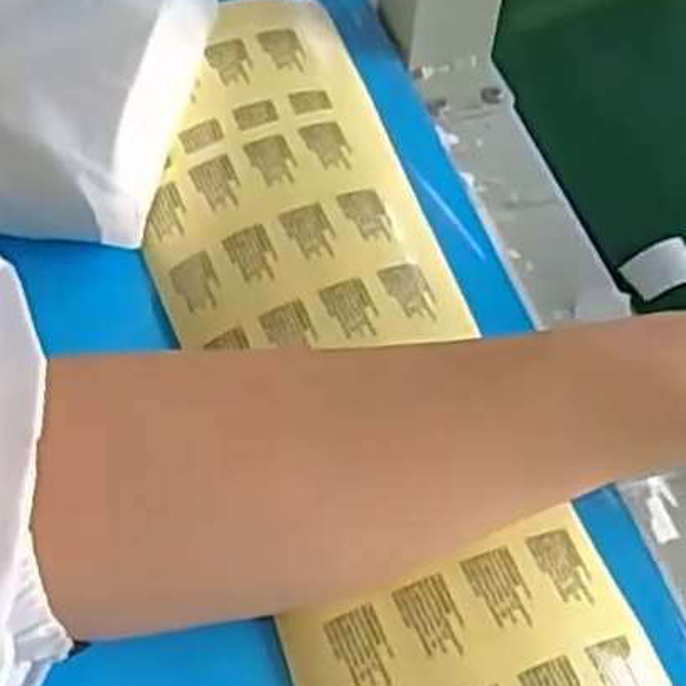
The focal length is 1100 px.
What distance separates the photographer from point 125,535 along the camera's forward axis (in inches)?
11.93

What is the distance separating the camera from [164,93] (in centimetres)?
41.9

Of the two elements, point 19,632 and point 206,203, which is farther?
point 206,203

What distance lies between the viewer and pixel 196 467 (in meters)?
0.305

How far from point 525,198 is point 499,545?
17.4 centimetres

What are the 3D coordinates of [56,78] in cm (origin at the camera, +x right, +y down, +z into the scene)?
(-10.3, -9.5, 39.9)

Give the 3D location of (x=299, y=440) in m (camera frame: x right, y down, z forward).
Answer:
(-0.012, 0.027, 0.305)

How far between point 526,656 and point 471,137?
0.240 meters

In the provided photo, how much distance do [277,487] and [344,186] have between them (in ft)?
0.494

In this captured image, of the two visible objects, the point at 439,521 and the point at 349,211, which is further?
the point at 349,211

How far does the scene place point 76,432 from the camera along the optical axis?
30.1cm

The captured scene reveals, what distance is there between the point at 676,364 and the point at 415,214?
141 mm

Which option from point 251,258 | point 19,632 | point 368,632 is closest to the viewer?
point 19,632

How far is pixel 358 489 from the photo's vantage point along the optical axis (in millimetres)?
307

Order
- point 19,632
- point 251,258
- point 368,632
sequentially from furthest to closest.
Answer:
point 251,258, point 368,632, point 19,632

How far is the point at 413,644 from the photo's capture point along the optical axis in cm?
31.9

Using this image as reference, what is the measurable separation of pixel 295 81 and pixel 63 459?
210 millimetres

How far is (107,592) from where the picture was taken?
304mm

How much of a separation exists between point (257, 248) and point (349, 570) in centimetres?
13.8

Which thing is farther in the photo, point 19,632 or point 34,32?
point 34,32

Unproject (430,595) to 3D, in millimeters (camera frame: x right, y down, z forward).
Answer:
(26, 76, 327)

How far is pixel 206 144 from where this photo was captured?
1.426ft

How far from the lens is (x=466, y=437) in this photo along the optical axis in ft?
1.009
